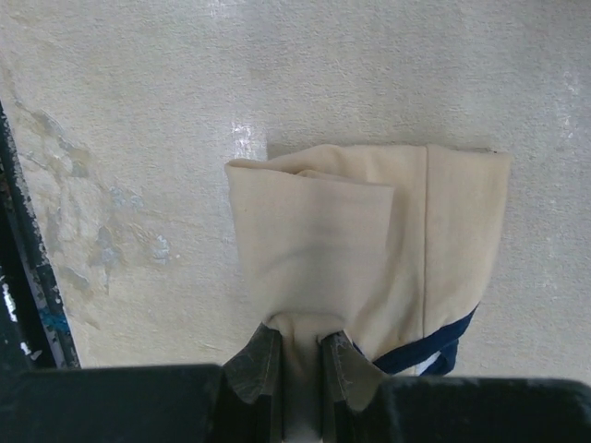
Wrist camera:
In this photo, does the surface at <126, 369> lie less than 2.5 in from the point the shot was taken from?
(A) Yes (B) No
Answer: A
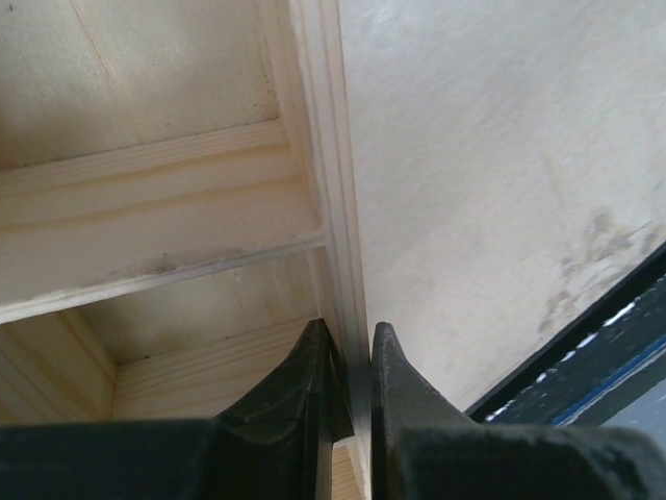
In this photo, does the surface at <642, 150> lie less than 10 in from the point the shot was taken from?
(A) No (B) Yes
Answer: B
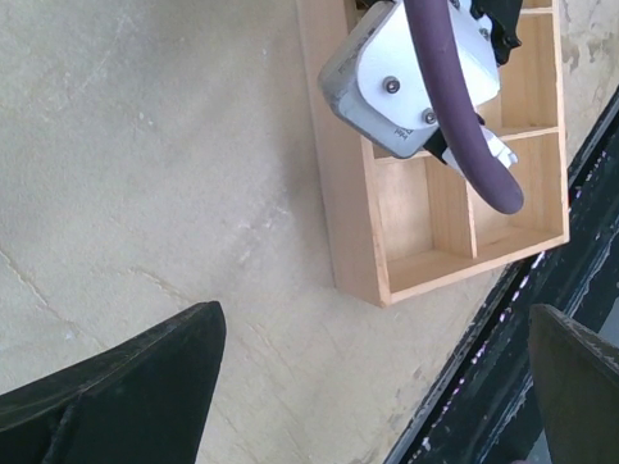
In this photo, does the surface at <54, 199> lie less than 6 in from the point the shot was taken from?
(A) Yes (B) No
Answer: B
